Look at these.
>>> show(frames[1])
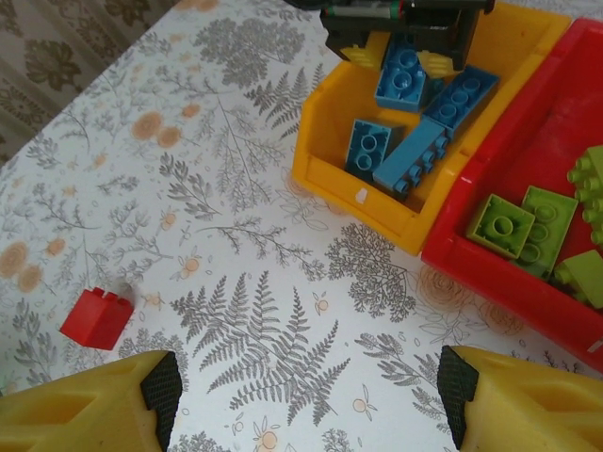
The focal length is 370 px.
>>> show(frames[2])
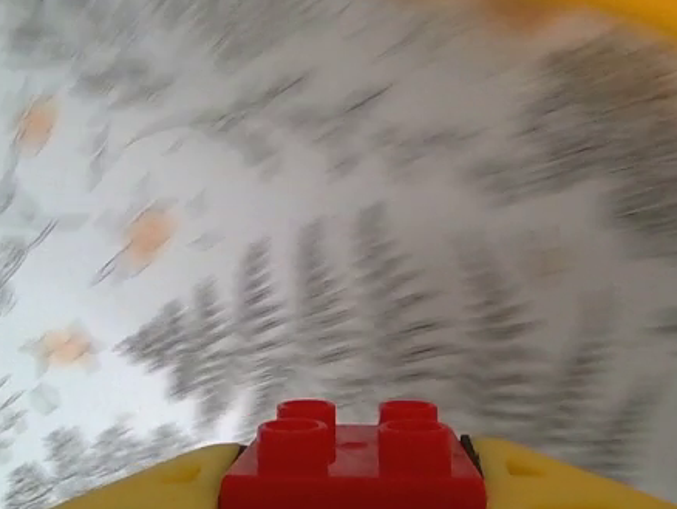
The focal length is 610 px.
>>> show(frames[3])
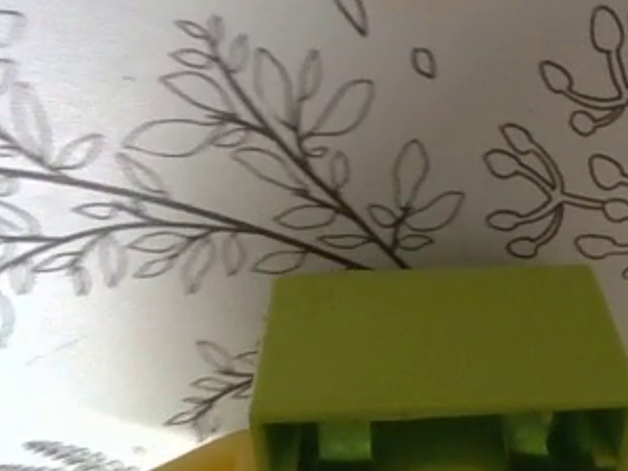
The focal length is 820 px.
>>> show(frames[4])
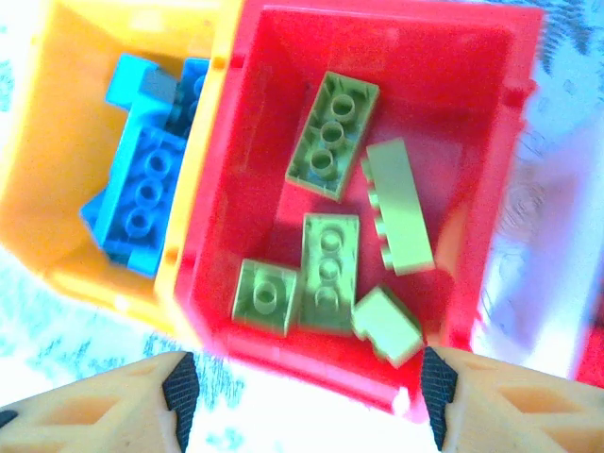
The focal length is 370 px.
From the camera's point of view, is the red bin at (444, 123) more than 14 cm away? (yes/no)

Yes.

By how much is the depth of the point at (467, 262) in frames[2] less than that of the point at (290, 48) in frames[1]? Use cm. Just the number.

22.9

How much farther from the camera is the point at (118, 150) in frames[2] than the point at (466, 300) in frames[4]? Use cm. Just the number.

6.8

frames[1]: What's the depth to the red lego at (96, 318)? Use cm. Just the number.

29.3

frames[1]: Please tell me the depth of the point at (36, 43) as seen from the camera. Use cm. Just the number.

47.6

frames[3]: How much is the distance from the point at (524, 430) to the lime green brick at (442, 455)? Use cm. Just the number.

1.1

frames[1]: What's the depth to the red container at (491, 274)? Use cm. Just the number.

22.1

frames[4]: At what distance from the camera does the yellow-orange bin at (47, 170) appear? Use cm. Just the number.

20.7

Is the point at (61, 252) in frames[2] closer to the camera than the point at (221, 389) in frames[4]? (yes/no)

Yes.

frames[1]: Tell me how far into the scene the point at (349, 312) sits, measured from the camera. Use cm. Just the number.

27.4

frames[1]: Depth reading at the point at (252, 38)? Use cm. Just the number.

43.7

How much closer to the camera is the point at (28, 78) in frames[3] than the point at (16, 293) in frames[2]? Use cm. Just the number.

11.2

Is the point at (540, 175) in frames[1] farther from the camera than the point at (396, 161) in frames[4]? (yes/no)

Yes.

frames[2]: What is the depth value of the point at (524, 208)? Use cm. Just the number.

18.4

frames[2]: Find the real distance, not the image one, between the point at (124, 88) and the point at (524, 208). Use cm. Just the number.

13.8

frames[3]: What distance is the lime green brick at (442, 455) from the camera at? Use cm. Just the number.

7.4

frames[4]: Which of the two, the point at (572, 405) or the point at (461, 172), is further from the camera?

point at (461, 172)

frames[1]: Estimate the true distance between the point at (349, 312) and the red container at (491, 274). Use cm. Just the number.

10.2

